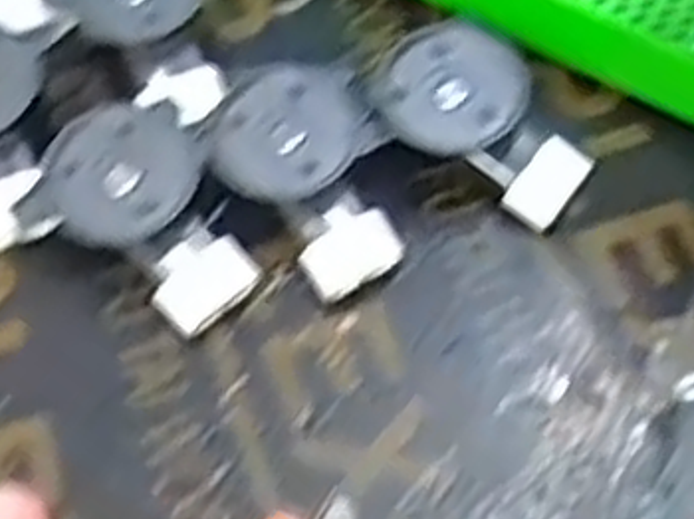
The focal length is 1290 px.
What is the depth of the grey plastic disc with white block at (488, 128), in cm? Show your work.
Edge pixels: (391, 51), (584, 184)
Actual span ≈ 7.1 cm
Span in pixels = √((584 - 391)² + (184 - 51)²) = 234 px
Depth = focal length · actual span / span in pixels = 1290 · 7.1 / 234 = 39.1 cm
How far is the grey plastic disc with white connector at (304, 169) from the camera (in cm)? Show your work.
Edge pixels: (250, 78), (373, 283)
Actual span ≈ 7.1 cm
Span in pixels = √((373 - 250)² + (283 - 78)²) = 239 px
Depth = focal length · actual span / span in pixels = 1290 · 7.1 / 239 = 38.3 cm
